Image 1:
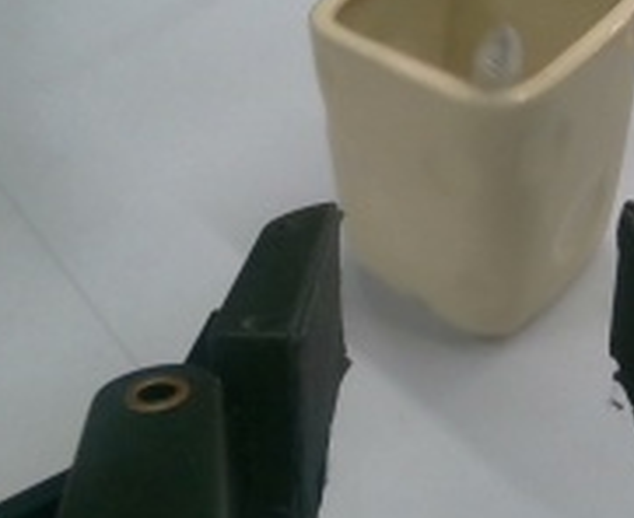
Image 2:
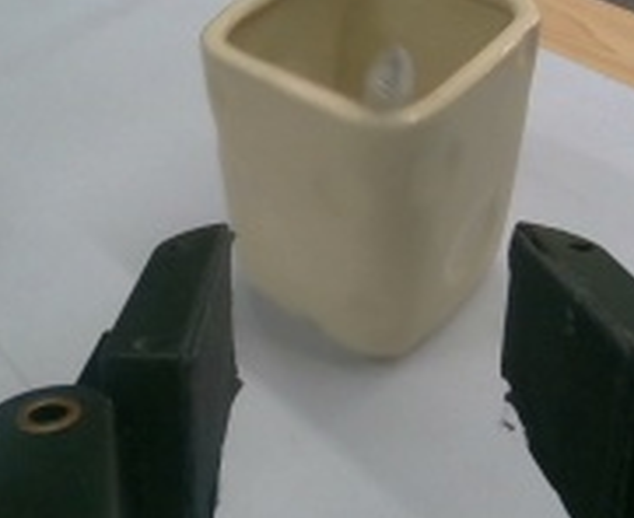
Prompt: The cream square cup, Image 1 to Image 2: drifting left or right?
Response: left

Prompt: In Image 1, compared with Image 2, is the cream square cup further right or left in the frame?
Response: right

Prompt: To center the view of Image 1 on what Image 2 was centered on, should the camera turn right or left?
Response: right

